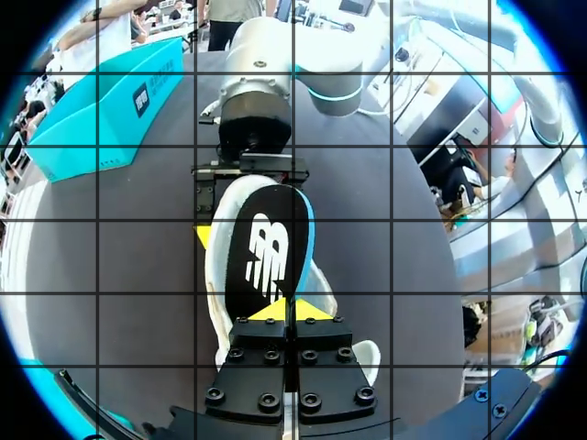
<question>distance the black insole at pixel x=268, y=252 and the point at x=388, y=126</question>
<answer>The 3D distance between the black insole at pixel x=268, y=252 and the point at x=388, y=126 comes to 21.8 in.</answer>
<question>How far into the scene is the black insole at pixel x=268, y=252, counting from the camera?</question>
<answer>Looking through the camera, the black insole at pixel x=268, y=252 is about 4.8 in away.</answer>
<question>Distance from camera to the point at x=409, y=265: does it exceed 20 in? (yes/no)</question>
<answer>No.</answer>
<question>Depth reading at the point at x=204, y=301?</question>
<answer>The range from the camera to the point at x=204, y=301 is 7.7 in.</answer>
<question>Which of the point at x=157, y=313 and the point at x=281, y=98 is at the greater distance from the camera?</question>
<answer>Ranking the point at x=157, y=313 and the point at x=281, y=98 by depth, the farther comes out as the point at x=157, y=313.</answer>
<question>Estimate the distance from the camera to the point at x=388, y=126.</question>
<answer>The point at x=388, y=126 sits 18.5 in from the camera.</answer>
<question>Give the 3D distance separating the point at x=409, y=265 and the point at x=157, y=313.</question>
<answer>From the point at x=409, y=265 to the point at x=157, y=313 it is 15.0 in.</answer>
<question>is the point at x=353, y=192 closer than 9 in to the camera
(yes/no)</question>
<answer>No.</answer>
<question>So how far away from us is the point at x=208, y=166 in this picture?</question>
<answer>Along the camera's viewing axis, the point at x=208, y=166 is 7.7 in out.</answer>
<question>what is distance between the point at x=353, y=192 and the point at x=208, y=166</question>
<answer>The actual distance between the point at x=353, y=192 and the point at x=208, y=166 is close to 9.1 in.</answer>
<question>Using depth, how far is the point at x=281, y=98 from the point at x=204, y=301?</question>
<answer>As the crow flies, the point at x=281, y=98 to the point at x=204, y=301 is 8.9 in.</answer>
